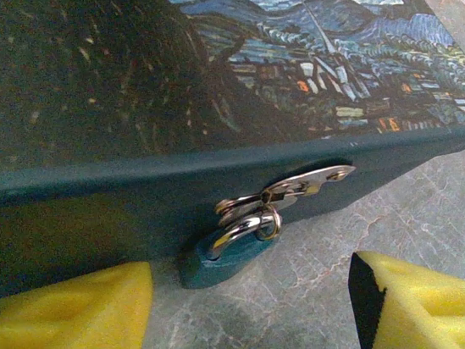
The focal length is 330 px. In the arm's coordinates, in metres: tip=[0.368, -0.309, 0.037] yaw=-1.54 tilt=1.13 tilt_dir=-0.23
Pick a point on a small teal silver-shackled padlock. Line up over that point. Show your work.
Small teal silver-shackled padlock: at (251, 222)
Where the gripper would land: (237, 276)
Gap right in the image ≈ -0.008 m, ignoring height (the point only appears right of the landing spot because of the viewpoint)
Gap up in the image ≈ 0.007 m
Image right, in the arm's axes = (cos(yaw), sin(yaw)) = (cos(-1.54), sin(-1.54)) = (0.031, -1.000)
Image up, in the arm's axes = (-sin(yaw), cos(yaw)) = (1.000, 0.031)
Move = gap right · image right + gap up · image up = -0.008 · (0.031, -1.000) + 0.007 · (1.000, 0.031) = (0.007, 0.008) m
Target = tip + move = (0.368, -0.309) + (0.007, 0.008) = (0.375, -0.301) m
Length of the move = √(0.007² + 0.008²) = 0.011 m
Already lined up (within 0.02 m)? 0.011 < 0.02, so yes
